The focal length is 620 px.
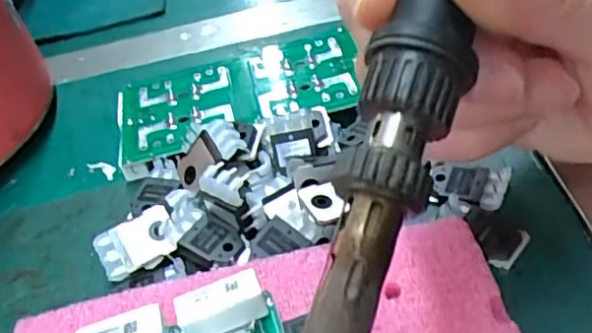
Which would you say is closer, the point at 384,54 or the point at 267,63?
the point at 384,54

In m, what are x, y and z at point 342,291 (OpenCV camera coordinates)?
(0.008, 0.022, 0.112)

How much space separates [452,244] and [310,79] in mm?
104

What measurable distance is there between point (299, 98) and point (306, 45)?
0.036 m

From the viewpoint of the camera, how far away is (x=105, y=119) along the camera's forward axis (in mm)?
281

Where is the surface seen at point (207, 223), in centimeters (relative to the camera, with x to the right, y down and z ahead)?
(-3.0, 1.9, 20.7)

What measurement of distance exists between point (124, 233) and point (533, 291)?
5.06 inches

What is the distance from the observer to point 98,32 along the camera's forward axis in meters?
0.336

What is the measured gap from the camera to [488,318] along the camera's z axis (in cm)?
16.2

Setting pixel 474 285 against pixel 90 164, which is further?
pixel 90 164

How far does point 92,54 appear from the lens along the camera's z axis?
1.030 ft

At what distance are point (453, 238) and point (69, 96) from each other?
0.197 metres

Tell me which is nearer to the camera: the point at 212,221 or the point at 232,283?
the point at 232,283

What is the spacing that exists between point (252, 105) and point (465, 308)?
0.124m

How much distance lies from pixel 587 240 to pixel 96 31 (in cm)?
26.4

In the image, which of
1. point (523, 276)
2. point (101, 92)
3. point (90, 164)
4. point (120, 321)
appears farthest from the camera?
point (101, 92)

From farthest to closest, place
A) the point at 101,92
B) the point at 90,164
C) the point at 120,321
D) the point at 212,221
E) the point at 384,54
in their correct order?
the point at 101,92 > the point at 90,164 > the point at 212,221 > the point at 120,321 > the point at 384,54

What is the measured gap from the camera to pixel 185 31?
0.312 meters

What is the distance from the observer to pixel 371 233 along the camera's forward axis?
0.115m

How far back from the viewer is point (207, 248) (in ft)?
0.655

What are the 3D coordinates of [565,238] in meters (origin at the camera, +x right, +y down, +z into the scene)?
(0.083, 0.022, 0.191)

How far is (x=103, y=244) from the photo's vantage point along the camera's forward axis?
206mm

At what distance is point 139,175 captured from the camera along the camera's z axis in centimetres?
24.5
